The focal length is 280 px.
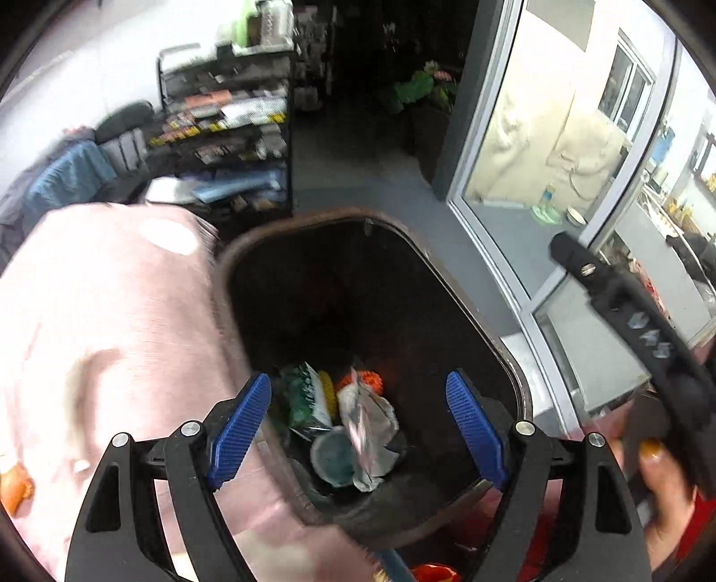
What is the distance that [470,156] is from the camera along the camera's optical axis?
1.231 metres

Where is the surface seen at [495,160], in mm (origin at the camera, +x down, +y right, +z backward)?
(-786, 762, -1265)

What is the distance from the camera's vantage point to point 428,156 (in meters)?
1.721

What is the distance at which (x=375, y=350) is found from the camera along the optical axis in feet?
1.471

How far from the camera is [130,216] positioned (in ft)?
0.698

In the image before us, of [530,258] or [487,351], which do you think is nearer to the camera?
[487,351]

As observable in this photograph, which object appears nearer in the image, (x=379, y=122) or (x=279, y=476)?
(x=279, y=476)

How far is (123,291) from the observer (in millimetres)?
144

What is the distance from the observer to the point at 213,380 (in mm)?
163

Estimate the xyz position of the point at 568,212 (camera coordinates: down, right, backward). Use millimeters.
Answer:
(-712, 1693, -1663)

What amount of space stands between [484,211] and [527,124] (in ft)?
2.002

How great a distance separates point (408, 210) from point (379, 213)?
123.8 cm

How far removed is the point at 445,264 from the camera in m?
1.217

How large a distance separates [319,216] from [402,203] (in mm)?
1315

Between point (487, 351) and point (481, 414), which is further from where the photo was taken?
point (487, 351)

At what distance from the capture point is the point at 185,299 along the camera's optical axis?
188 mm

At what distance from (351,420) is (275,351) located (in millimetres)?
162

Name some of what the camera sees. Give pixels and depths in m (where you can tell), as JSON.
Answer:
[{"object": "green-and-white milk carton", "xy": [304, 399], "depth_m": 0.391}, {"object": "dark brown plastic bin", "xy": [452, 287], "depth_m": 0.255}, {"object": "pink fleece blanket", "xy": [103, 340]}]
